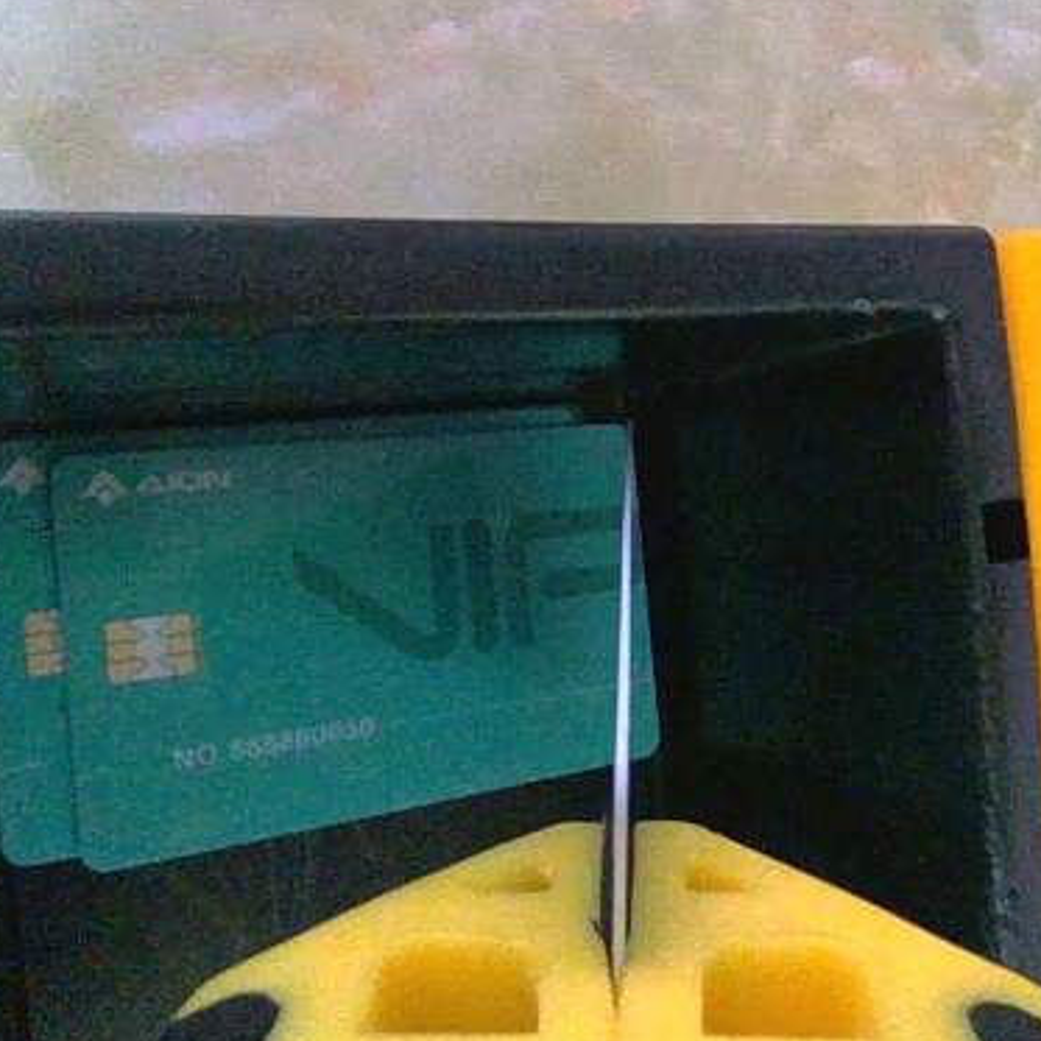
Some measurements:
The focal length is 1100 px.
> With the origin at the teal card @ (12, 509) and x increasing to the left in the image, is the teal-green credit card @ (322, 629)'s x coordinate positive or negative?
Negative.
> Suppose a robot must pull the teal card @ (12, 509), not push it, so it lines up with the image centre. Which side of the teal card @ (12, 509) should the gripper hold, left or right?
Right.
